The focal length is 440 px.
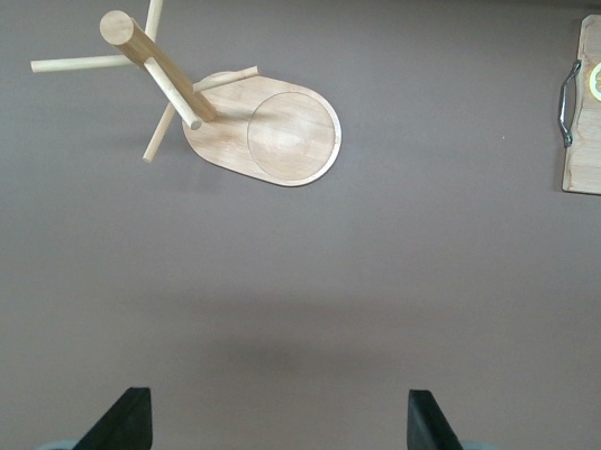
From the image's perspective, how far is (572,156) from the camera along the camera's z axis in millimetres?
583

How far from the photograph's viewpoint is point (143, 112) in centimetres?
60.9

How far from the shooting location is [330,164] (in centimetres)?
59.6

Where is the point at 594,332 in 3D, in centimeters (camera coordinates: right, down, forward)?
(42.2, 15.5, 60.7)

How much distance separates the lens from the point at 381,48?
23.49 inches

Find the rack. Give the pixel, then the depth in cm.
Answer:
(282,135), 59.6 cm

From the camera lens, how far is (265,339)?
619 millimetres

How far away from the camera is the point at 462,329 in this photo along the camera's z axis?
0.611 m

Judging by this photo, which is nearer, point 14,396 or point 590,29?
point 590,29

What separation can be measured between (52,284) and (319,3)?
543mm

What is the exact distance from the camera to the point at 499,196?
60.1cm

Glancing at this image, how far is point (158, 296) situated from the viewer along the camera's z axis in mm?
620

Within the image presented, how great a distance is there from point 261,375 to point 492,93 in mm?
511

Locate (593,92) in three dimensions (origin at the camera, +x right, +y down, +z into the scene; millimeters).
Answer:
(393, -178, 574)

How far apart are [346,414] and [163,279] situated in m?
0.326

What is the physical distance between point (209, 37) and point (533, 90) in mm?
451
